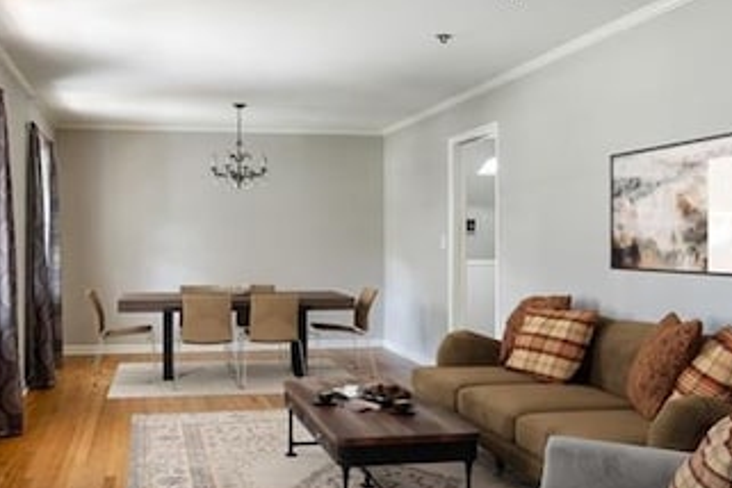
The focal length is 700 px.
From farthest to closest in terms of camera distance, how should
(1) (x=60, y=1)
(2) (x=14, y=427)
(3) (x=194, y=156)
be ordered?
(3) (x=194, y=156)
(2) (x=14, y=427)
(1) (x=60, y=1)

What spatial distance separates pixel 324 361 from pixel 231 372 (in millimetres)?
1142

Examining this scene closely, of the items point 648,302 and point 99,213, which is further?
point 99,213

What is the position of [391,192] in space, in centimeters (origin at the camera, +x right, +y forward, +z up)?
(25, 849, 61)

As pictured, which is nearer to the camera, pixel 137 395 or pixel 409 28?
pixel 409 28

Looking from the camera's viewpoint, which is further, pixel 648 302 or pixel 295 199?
pixel 295 199

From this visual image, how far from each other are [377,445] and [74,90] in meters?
4.36

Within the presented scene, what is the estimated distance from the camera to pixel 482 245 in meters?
7.85

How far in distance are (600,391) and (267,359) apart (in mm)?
3931

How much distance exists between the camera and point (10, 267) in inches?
169

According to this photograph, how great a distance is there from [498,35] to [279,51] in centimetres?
143

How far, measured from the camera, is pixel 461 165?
6.91 metres

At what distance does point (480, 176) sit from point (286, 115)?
86.8 inches

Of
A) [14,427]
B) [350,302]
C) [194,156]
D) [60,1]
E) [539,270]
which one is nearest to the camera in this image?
[60,1]

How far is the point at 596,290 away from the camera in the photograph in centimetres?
475

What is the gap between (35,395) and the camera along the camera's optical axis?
5452mm

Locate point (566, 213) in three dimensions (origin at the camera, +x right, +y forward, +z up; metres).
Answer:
(1.32, 5.06, 0.21)

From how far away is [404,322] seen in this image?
8.11 m

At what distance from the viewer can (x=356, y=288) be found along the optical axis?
8588 millimetres

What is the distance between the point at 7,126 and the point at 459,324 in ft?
14.5

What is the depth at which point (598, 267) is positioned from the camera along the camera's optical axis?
186 inches

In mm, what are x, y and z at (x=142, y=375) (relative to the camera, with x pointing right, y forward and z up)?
(-2105, 6375, -1233)

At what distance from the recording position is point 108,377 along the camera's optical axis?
625cm
